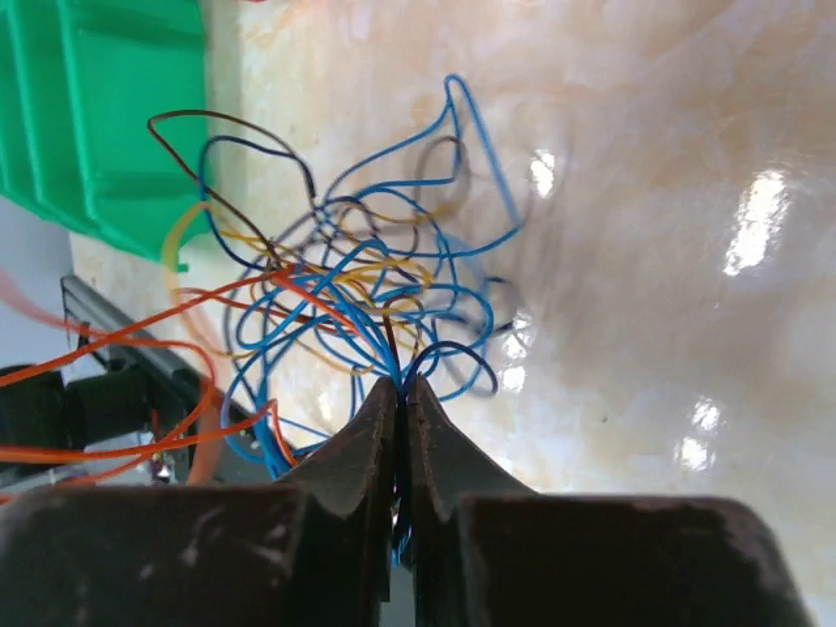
Taken left-right from the claw, the green compartment tray at pixel (92, 68) is located 176 millimeters left.
Looking down the gripper's axis, the fingertips are behind the green compartment tray at pixel (92, 68) by 206 millimeters.
